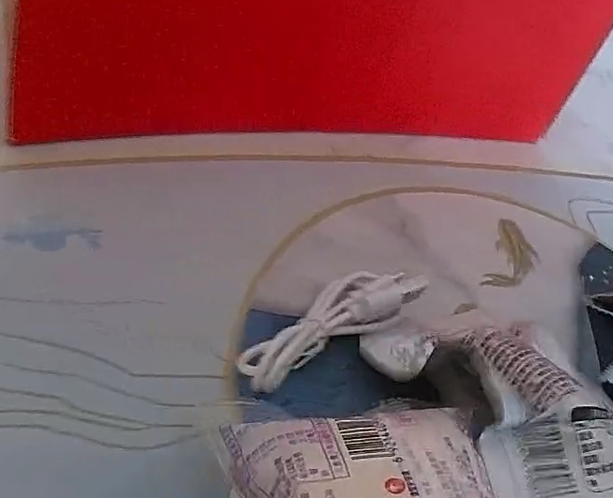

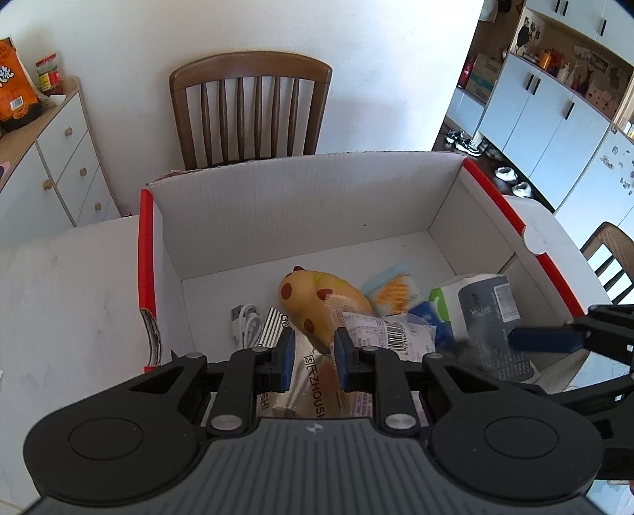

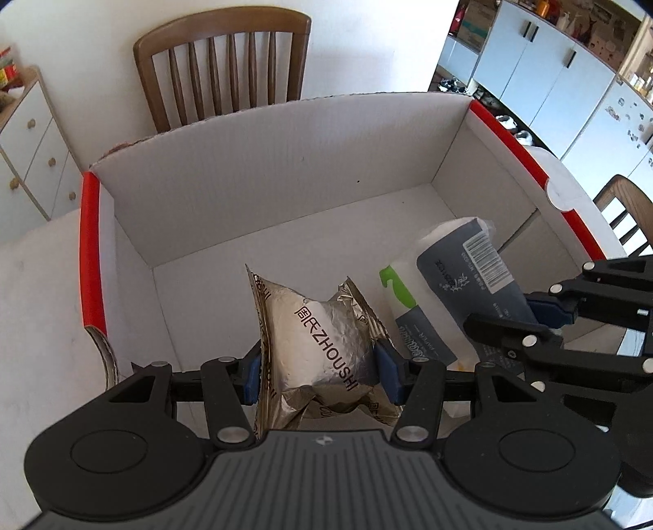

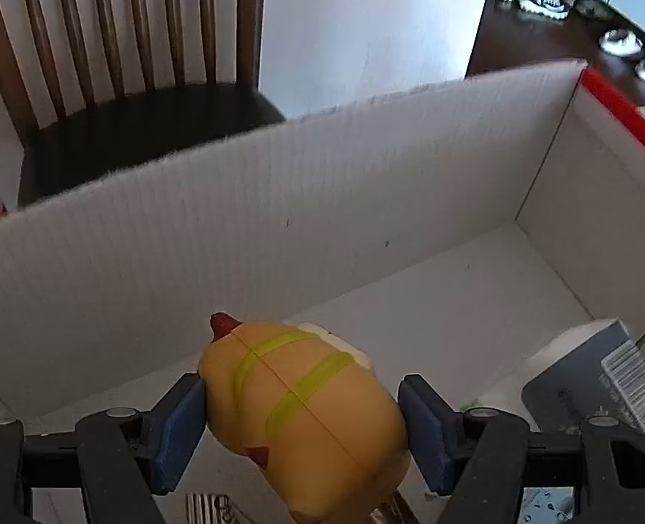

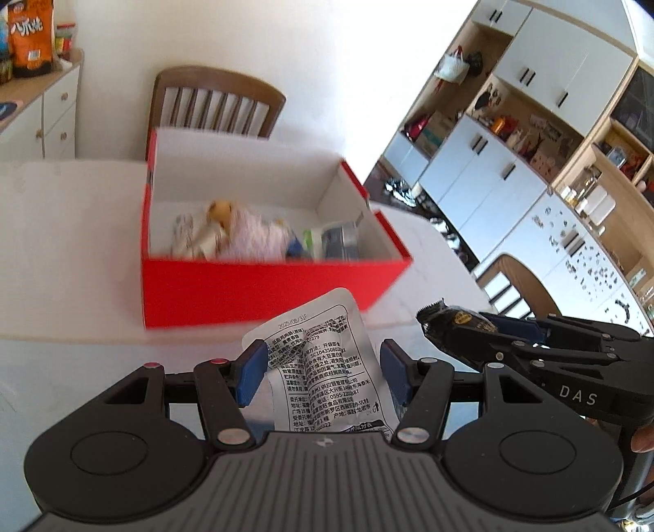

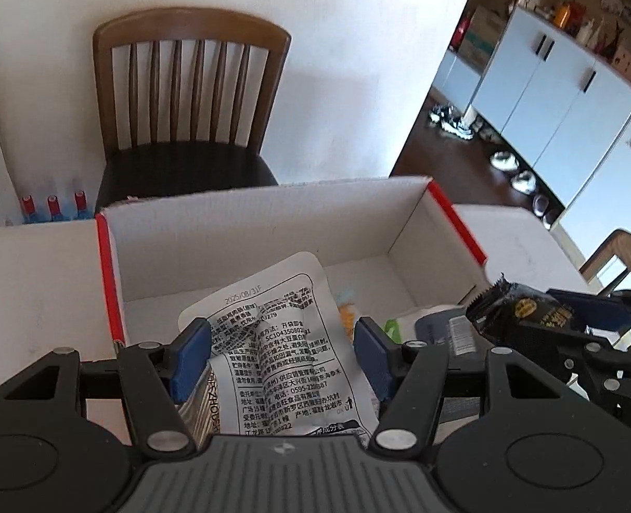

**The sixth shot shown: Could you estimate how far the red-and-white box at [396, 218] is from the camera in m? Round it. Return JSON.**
{"value_m": 0.37}

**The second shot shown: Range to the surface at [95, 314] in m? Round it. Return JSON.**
{"value_m": 0.22}

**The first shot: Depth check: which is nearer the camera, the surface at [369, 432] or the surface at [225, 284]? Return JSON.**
{"value": "surface at [369, 432]"}

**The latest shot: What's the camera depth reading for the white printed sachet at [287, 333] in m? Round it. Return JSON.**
{"value_m": 0.15}

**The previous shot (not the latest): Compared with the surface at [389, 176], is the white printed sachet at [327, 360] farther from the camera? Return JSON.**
{"value": false}

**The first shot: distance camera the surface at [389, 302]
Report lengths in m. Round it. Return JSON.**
{"value_m": 0.25}

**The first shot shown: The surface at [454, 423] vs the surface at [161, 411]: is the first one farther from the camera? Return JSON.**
{"value": false}

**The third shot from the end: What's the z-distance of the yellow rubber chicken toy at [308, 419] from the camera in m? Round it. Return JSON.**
{"value_m": 0.13}

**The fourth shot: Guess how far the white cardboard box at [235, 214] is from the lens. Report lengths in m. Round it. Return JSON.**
{"value_m": 0.18}

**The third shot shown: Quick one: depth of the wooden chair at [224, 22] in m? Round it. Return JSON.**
{"value_m": 0.55}

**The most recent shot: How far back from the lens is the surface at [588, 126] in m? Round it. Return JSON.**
{"value_m": 1.62}

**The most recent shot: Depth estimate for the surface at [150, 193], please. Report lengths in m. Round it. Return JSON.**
{"value_m": 0.81}

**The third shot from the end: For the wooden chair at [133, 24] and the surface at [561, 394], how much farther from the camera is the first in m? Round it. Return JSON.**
{"value_m": 0.60}

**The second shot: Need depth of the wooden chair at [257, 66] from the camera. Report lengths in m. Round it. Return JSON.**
{"value_m": 0.69}

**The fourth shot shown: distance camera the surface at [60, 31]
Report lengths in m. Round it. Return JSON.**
{"value_m": 0.72}

